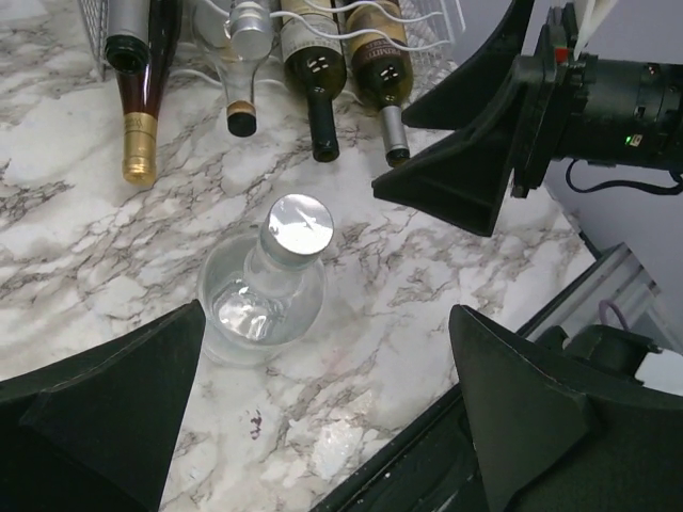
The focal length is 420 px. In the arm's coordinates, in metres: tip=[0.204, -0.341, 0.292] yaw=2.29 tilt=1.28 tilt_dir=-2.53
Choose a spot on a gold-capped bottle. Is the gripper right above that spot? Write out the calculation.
Gold-capped bottle: pixel (141, 90)
Spot straight below the gripper: (237, 386)
Gap right in the picture ≈ -0.122 m
Gap up in the picture ≈ 0.265 m
Picture right, in the arm's axes = (cos(yaw), sin(yaw)) = (cos(2.29), sin(2.29)) = (-0.659, 0.752)
Picture up, in the arm's axes = (-sin(yaw), cos(yaw)) = (-0.752, -0.659)
Move = gap right × picture right + gap up × picture up = -0.122 × (-0.659, 0.752) + 0.265 × (-0.752, -0.659) = (-0.119, -0.266) m
Goal = tip + move = (0.204, -0.341) + (-0.119, -0.266) = (0.085, -0.607) m
Distance to move = √((-0.119)² + (-0.266)²) = 0.291 m
Lined up (within 0.02 m)? 0.291 ≥ 0.02, so no
